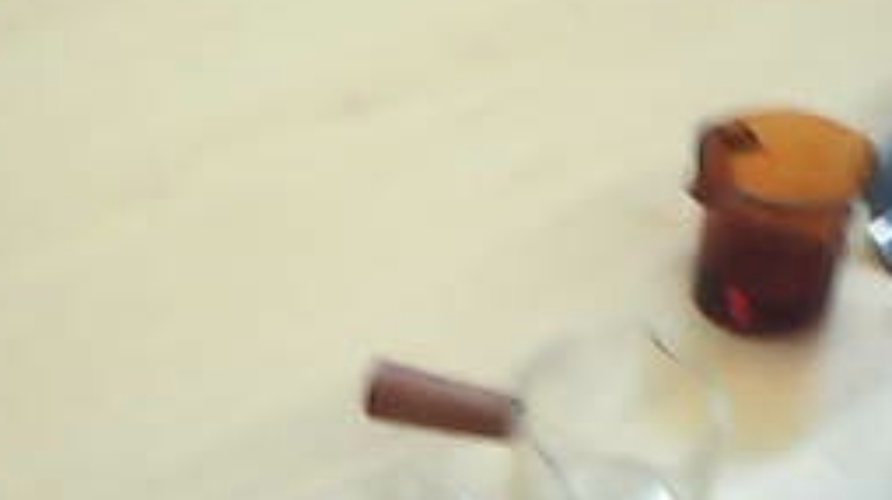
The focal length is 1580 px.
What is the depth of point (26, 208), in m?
0.623
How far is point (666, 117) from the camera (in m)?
0.664
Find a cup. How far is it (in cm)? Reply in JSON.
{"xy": [781, 180], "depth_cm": 51.9}
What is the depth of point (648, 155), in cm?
64.2
